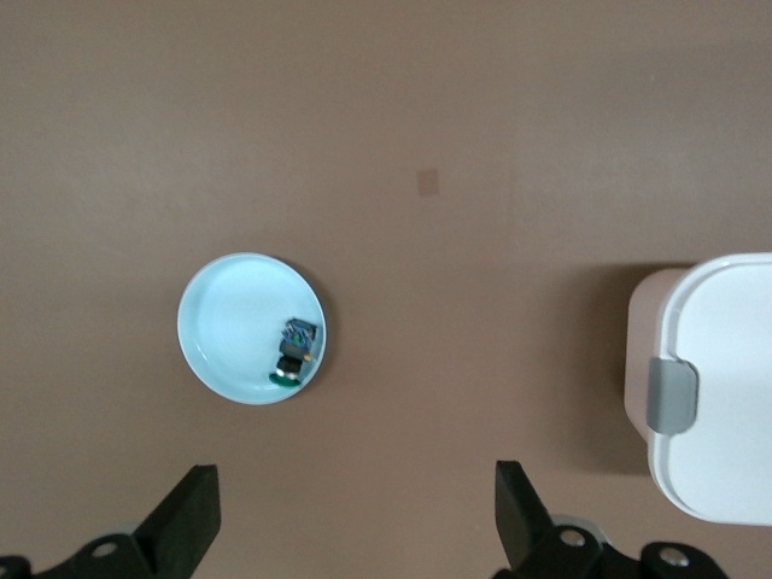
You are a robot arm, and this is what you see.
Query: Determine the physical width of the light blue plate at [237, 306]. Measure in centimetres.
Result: 18.2 cm.
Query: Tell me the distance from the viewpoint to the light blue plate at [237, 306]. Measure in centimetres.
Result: 57.6 cm.
